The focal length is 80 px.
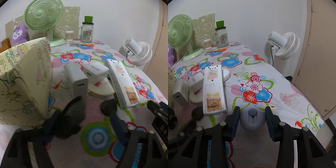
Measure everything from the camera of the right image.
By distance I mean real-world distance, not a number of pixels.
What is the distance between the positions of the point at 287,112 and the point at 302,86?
3.943 ft

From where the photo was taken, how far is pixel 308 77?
36.68 inches

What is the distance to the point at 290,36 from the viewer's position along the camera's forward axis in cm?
51.9

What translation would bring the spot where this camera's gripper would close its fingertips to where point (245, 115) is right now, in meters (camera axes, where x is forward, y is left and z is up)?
(-0.019, 0.011, -0.002)

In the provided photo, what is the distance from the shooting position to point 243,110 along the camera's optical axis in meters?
0.12

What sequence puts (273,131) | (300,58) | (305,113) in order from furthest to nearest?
(300,58)
(305,113)
(273,131)

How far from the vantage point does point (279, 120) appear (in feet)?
0.26

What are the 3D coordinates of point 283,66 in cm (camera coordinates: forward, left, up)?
(104.7, -44.3, 25.0)

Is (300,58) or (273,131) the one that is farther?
(300,58)

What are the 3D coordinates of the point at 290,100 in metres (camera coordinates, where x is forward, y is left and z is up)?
(0.158, -0.084, -0.034)

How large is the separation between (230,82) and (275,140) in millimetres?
168

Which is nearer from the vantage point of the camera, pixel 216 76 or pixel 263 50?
pixel 216 76

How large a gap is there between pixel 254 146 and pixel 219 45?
0.54 meters

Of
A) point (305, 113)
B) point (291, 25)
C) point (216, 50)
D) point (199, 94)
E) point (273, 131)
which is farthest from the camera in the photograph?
point (291, 25)

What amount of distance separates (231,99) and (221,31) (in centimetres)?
45.3

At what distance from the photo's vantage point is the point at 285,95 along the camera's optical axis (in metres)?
0.17

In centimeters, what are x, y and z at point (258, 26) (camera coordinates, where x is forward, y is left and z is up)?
(57.5, -6.0, 51.9)

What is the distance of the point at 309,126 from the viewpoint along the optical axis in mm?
108

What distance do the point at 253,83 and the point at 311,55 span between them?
1.04 meters

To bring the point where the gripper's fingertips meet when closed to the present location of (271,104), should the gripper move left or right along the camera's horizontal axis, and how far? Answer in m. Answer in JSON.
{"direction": "right", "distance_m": 0.038}

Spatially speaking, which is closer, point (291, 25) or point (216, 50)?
point (216, 50)

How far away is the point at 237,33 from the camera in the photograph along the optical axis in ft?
1.85

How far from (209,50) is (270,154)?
0.60 m

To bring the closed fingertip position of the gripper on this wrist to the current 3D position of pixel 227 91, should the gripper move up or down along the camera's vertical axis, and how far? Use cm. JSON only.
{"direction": "up", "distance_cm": 2.8}

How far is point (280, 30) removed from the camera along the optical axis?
662 mm

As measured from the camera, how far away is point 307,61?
0.88 metres

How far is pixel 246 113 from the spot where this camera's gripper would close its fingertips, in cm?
2.0
